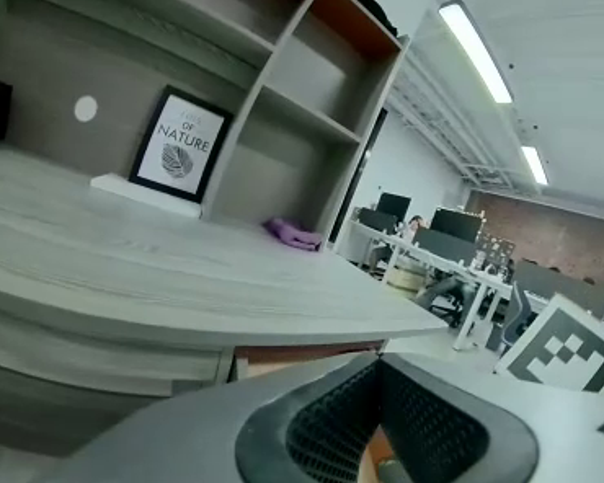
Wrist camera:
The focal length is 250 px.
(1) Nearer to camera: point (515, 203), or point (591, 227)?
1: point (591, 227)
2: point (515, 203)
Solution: 1: point (591, 227)
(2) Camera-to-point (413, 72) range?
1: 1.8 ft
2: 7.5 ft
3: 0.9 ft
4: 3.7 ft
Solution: 2: 7.5 ft
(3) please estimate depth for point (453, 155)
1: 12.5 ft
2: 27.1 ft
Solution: 1: 12.5 ft
